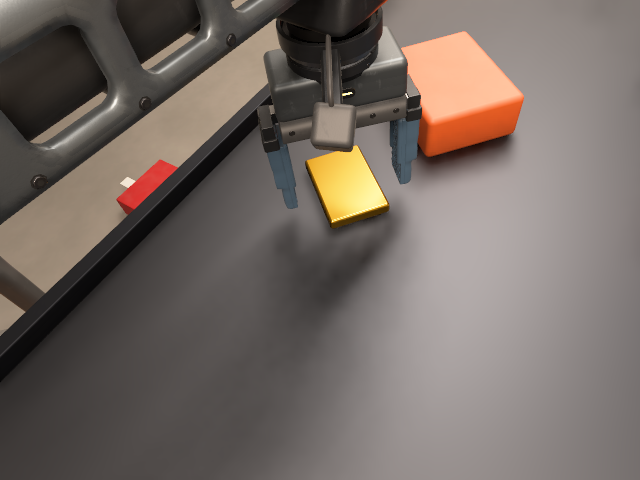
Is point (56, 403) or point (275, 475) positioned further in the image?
point (56, 403)

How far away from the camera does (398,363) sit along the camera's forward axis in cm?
35.8

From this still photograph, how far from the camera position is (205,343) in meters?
0.39

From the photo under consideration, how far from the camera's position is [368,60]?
304 millimetres

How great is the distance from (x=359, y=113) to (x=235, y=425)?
0.813 ft

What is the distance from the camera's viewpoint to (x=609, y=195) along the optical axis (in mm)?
427

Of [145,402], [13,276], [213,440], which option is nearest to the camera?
[213,440]

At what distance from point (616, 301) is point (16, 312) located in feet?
5.33

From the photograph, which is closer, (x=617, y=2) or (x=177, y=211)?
(x=177, y=211)

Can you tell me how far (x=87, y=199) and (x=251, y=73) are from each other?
883mm

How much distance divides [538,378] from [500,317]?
5.3 centimetres

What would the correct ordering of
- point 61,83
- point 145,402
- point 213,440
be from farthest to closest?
point 145,402, point 213,440, point 61,83

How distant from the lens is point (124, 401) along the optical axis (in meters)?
0.36

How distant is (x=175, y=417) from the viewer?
1.159 ft

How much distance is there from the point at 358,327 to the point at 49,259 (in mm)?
1521

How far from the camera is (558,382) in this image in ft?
1.10

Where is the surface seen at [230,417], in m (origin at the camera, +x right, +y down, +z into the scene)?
(-0.067, 0.134, 0.349)

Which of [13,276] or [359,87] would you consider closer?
[359,87]

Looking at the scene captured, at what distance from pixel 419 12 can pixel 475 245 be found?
395 millimetres

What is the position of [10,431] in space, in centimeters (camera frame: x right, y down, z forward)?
(-24.2, 14.9, 36.2)

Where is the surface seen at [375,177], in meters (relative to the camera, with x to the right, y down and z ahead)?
(0.057, -0.064, 0.473)

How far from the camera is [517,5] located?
24.62 inches

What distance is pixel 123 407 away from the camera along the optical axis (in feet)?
1.19
